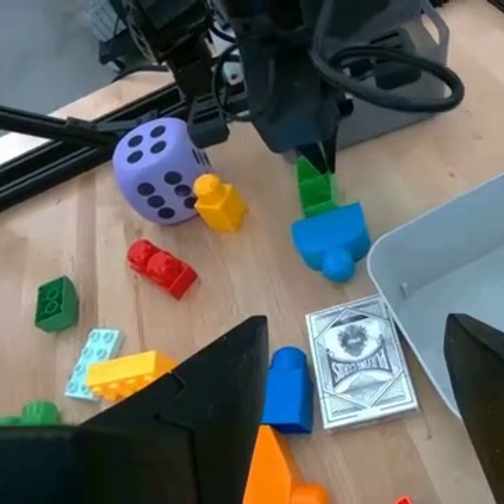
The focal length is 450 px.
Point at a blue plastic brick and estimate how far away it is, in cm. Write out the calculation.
Pixel: (289, 385)
Opposite edges: (287, 347), (287, 433)
Size in pixels = 433 - 347 = 86 px
True size ~ 6.0 cm
Depth = focal length * true size / size in pixels = 450 * 6.0 / 86 = 31.4 cm
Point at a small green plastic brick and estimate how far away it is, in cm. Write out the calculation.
Pixel: (59, 301)
Opposite edges: (56, 279), (56, 331)
Size in pixels = 331 - 279 = 52 px
True size ~ 5.3 cm
Depth = focal length * true size / size in pixels = 450 * 5.3 / 52 = 45.9 cm
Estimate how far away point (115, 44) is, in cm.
241.6
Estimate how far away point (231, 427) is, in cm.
7.5
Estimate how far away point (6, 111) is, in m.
0.511
